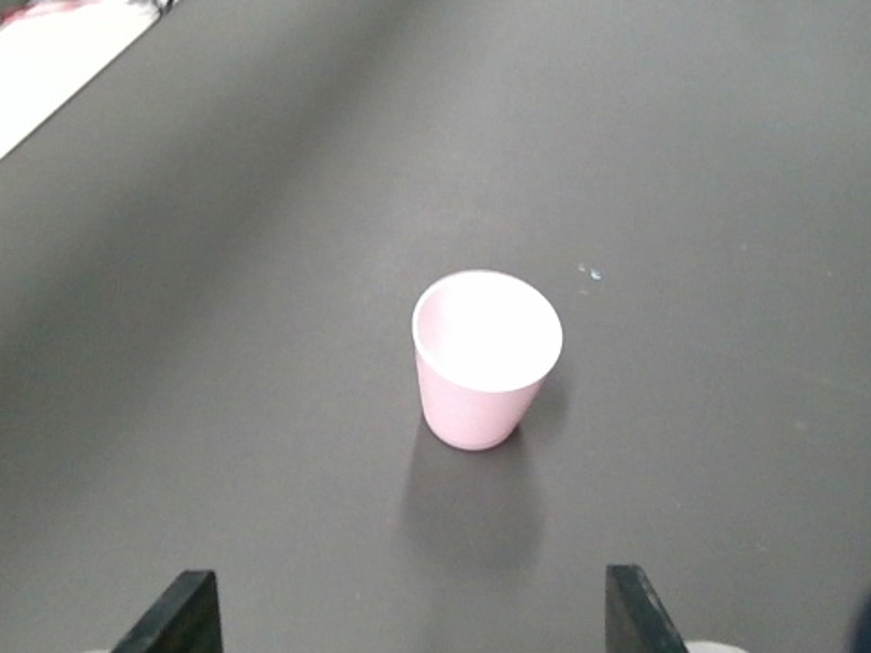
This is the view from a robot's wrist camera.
What's the horizontal offset of the pink cup from the tool tip in this view? Give it in centimetres. 2.5cm to the right
how far in front of the tool tip is the pink cup, along the approach
Give it in centimetres. 23.5cm
